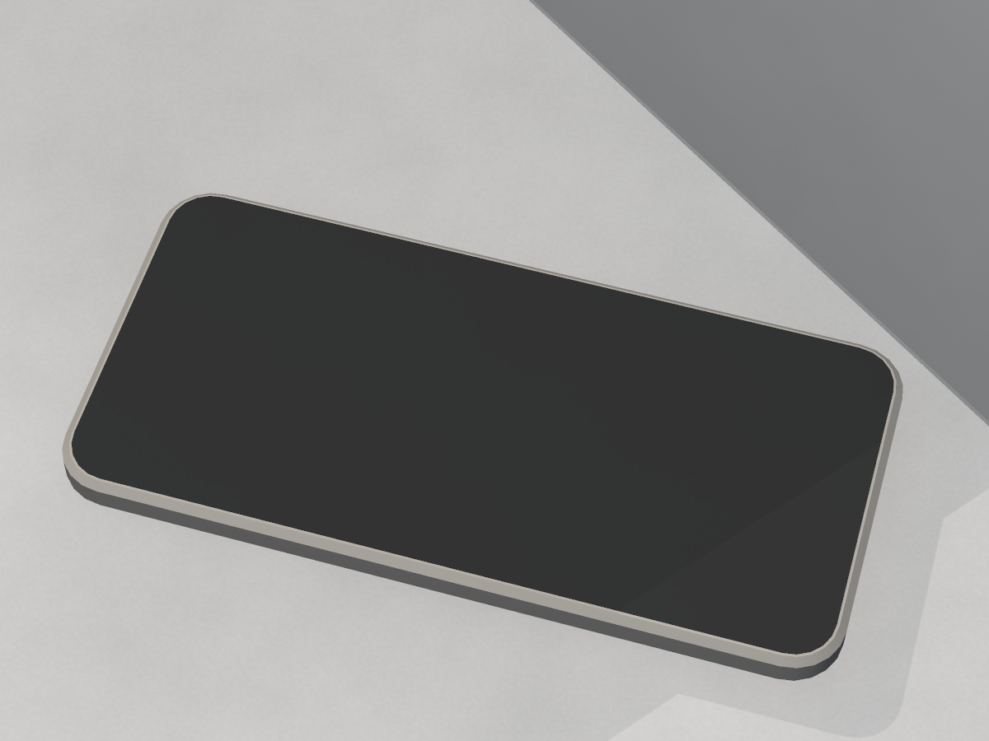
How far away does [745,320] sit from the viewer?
509 mm

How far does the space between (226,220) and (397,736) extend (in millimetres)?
117

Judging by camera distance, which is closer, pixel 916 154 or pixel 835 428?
pixel 835 428

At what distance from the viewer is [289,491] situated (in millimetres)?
487

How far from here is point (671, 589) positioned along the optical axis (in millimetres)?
475

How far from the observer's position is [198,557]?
0.488m

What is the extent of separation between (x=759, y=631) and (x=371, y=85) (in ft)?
0.509

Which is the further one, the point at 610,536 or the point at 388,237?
the point at 388,237

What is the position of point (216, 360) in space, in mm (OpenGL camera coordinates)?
(-54, 2, -503)

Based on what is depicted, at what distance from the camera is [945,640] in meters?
0.479

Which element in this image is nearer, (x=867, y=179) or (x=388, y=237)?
(x=388, y=237)

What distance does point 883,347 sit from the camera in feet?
1.692

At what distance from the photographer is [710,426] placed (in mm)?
495

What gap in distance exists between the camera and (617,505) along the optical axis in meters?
0.485

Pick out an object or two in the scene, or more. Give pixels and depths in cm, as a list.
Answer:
- phone [493,433]: 49.4 cm

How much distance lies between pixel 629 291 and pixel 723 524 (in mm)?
56

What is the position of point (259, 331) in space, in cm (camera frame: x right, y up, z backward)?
(-4.6, 0.8, -50.7)

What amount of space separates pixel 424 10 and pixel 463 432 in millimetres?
115
